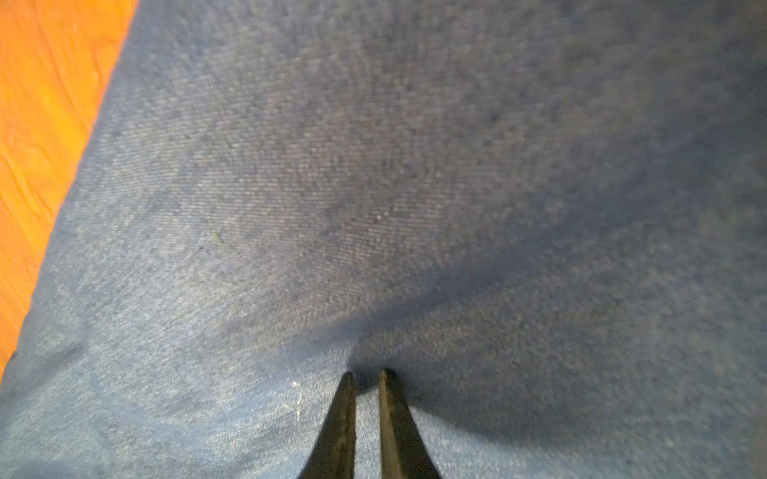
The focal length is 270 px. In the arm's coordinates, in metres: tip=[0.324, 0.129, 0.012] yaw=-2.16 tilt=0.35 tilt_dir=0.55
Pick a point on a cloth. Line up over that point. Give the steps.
Cloth: at (374, 208)
Spot straight below the gripper: (367, 383)
Error right in the picture ≈ 0.003 m
Error up in the picture ≈ 0.061 m
Picture right, in the arm's axes = (cos(yaw), sin(yaw)) = (cos(-2.16), sin(-2.16)) = (-0.556, -0.831)
Picture up, in the arm's axes = (-sin(yaw), cos(yaw)) = (0.831, -0.556)
Move = error right · picture right + error up · picture up = 0.003 · (-0.556, -0.831) + 0.061 · (0.831, -0.556) = (0.049, -0.036) m
New position = tip + move = (0.324, 0.129) + (0.049, -0.036) = (0.373, 0.093) m
Distance to move = √(0.049² + (-0.036)²) = 0.061 m
Lined up before the move (within 0.02 m)? 0.061 ≥ 0.02, so no
